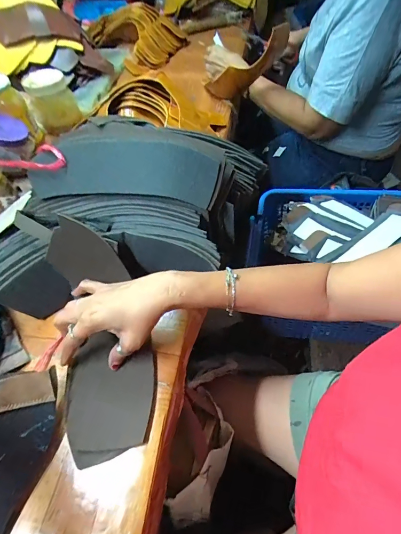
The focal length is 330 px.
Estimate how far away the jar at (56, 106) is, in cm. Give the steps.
Opposite edges: (37, 69), (65, 132)
True size ≈ 14.6 cm
Size in pixels = √((65 - 37)² + (132 - 69)²) = 69 px
Depth = focal length × true size / size in pixels = 330 × 14.6 / 69 = 69.8 cm
